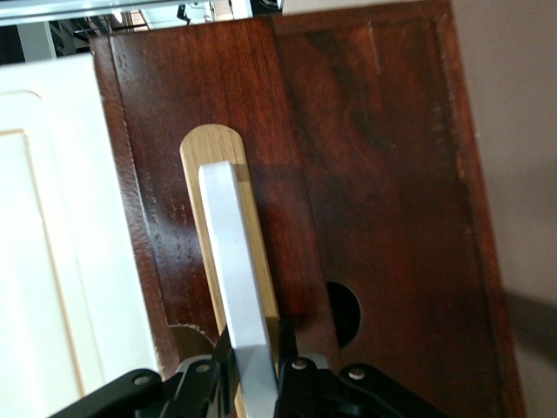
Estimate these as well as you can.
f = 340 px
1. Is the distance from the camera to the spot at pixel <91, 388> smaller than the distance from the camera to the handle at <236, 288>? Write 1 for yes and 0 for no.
0
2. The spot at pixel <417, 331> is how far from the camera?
19.8 cm
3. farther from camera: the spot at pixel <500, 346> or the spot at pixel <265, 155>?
the spot at pixel <500, 346>
